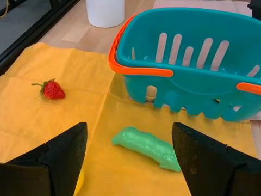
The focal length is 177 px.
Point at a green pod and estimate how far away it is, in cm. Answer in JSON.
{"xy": [145, 148], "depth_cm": 21.4}
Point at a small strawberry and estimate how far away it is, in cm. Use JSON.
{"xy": [51, 89], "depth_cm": 28.2}
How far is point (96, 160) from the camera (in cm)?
22.4
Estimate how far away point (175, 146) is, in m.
0.101
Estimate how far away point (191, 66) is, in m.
0.331
